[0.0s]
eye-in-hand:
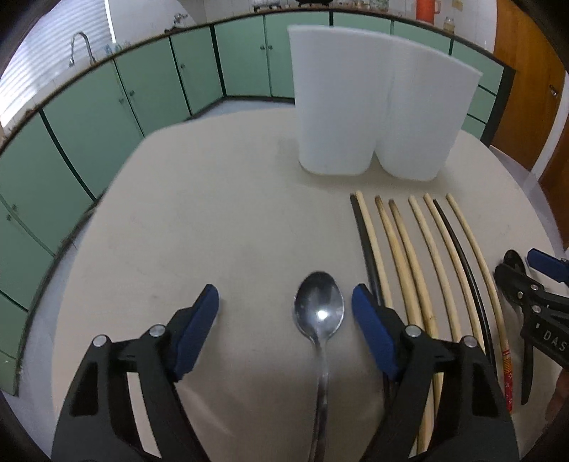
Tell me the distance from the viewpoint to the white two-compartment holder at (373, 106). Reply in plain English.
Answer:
Roughly 12.3 cm.
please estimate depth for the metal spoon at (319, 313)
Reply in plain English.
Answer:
The metal spoon at (319, 313) sits about 10.7 cm away.
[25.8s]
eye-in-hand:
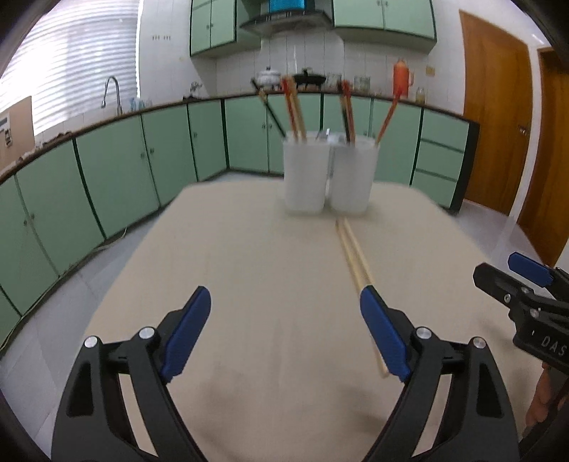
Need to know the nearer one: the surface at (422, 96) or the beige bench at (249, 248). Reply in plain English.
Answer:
The beige bench at (249, 248), it seems.
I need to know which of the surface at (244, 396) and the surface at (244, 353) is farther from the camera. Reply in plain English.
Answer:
The more distant is the surface at (244, 353).
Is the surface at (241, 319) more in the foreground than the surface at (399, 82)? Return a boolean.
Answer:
True
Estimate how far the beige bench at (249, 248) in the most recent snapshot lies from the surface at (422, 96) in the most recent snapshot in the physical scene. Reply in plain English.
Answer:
Estimated: 161.0 cm.
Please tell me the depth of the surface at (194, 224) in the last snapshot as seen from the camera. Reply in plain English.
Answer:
That's 33.3 cm.
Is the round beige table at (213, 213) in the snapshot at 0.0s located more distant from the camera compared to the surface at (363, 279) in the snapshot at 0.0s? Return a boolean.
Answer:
True
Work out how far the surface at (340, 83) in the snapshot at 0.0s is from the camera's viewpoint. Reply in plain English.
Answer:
That's 10.9 cm.
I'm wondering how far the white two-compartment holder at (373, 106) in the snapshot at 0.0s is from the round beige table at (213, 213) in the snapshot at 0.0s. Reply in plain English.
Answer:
I'd say 14.0 cm.
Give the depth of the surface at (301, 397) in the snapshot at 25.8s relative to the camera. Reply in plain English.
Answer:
The surface at (301, 397) in the snapshot at 25.8s sits about 12.9 cm away.
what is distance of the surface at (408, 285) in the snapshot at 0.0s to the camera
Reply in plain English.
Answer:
The camera is 11.5 cm from the surface at (408, 285) in the snapshot at 0.0s.
